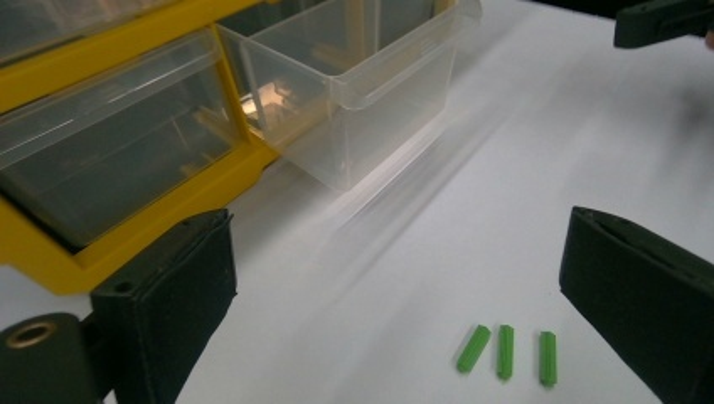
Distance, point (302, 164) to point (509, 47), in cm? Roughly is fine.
around 28 centimeters
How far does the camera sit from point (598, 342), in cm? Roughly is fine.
around 18 centimeters
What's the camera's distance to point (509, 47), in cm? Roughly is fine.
around 37 centimeters
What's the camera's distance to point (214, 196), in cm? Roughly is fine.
around 24 centimeters
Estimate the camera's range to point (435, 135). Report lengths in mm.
around 289 millimeters
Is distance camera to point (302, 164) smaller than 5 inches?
no
